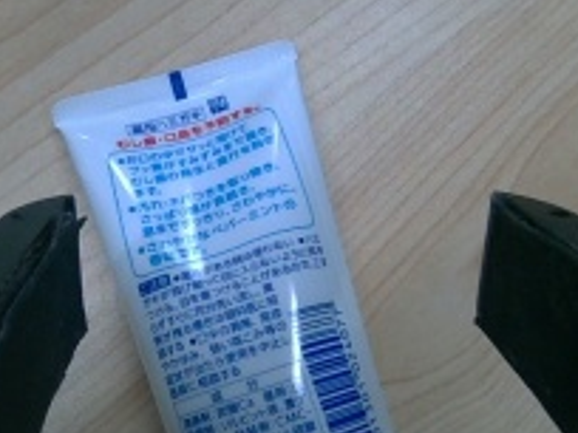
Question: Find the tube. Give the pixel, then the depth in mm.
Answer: [228, 284], 132 millimetres

